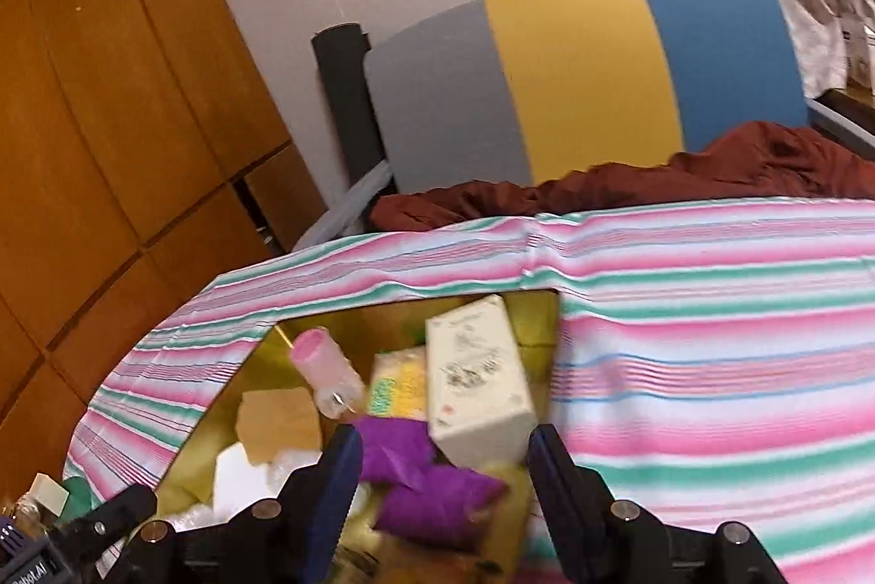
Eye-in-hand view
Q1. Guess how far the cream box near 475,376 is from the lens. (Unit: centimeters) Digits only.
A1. 21.2

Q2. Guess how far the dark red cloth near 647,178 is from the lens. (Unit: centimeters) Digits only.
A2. 39.7

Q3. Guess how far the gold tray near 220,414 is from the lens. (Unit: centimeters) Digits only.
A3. 29.9

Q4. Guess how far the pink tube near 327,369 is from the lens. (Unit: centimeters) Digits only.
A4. 27.8

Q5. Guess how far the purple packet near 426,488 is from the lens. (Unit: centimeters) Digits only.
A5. 18.9

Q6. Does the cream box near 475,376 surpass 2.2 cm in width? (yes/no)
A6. Yes.

